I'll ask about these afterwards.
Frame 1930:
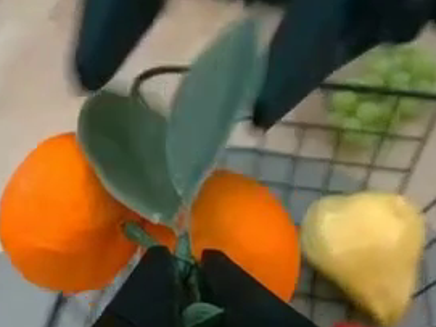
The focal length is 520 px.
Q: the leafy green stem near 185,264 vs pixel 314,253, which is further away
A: Pixel 314,253
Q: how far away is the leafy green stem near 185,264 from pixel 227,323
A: 2.1cm
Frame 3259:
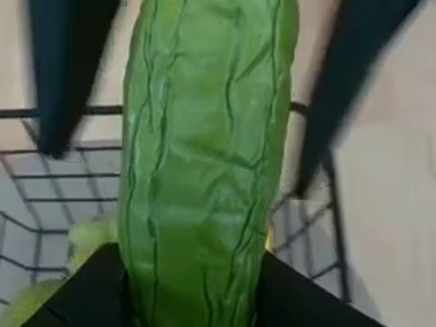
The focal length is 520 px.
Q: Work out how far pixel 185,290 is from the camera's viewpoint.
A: 8.3cm
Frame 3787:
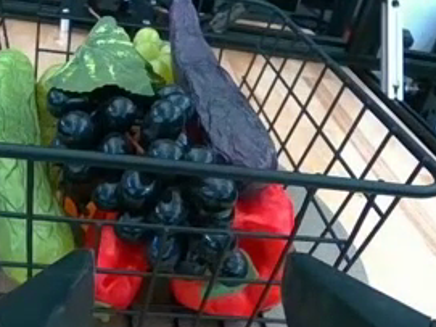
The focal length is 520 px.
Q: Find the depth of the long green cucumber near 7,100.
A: 27.7cm
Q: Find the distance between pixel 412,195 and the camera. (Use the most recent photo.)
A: 21.8cm
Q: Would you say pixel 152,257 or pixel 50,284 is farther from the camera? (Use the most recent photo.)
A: Pixel 152,257
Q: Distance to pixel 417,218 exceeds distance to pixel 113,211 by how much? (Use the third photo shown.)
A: 21.6cm
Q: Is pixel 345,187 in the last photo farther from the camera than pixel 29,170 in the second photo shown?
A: No
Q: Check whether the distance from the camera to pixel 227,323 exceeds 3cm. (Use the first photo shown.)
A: Yes
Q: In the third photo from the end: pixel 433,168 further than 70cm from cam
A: No
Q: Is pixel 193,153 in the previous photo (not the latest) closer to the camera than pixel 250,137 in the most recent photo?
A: Yes
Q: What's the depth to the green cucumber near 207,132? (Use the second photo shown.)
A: 8.2cm
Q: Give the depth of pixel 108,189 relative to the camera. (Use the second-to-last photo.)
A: 42.1cm
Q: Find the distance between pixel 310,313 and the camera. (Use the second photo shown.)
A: 7.4cm
